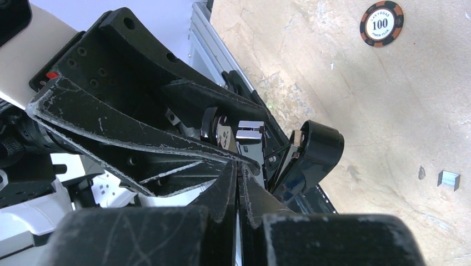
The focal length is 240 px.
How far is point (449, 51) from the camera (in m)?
0.190
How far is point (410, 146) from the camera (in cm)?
23.5
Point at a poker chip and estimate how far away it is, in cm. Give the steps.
Location: (381, 23)
Edge pixels: (363, 14), (399, 32)
Apparent size = √((399 − 363)² + (32 − 14)²) = 40 px
Actual size ≈ 3.9 cm
Distance from the camera = focal length × actual size / apparent size = 240 × 3.9 / 40 = 23.4 cm
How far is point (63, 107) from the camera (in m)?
0.112
